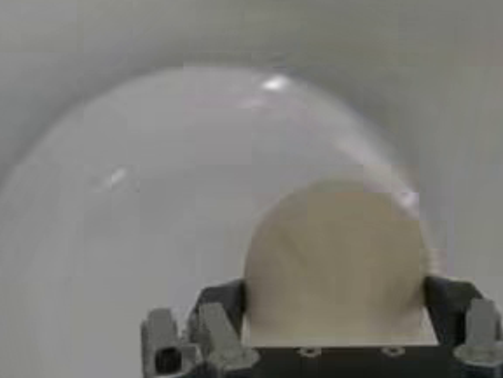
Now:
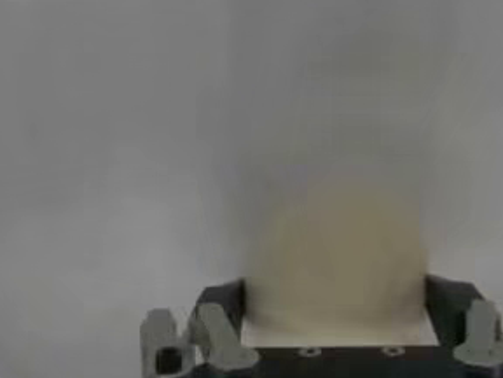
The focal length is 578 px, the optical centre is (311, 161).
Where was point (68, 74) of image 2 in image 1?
[72, 283]
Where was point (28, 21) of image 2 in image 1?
[54, 255]
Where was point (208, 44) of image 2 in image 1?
[154, 266]
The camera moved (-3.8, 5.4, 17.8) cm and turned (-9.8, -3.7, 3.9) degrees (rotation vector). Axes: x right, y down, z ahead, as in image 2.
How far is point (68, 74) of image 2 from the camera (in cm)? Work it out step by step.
In image 1: (72, 283)
Lens distortion: small
With the camera's turn undone = (72, 283) rotated by (9.8, 3.7, -3.9) degrees = (125, 195)
Disparity in y = 195 - 74 = 121 px
Pixels from centre = 195 - 161 = 34 px
Depth = (focal length * move down - pixels from centre * move ahead) / disparity = (578 * 5.4 - 34 * 17.8) / 121 = (3121.2 - 605.2) / 121 = 2516 / 121 = 20.8 cm
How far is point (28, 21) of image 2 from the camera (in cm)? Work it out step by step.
In image 1: (54, 255)
Lens distortion: small
With the camera's turn undone = (54, 255) rotated by (9.8, 3.7, -3.9) degrees = (104, 170)
Disparity in y = 170 - 21 = 149 px
Pixels from centre = 170 - 161 = 9 px
Depth = (focal length * move down - pixels from centre * move ahead) / disparity = (578 * 5.4 - 9 * 17.8) / 149 = (3121.2 - 160.2) / 149 = 2961 / 149 = 19.9 cm
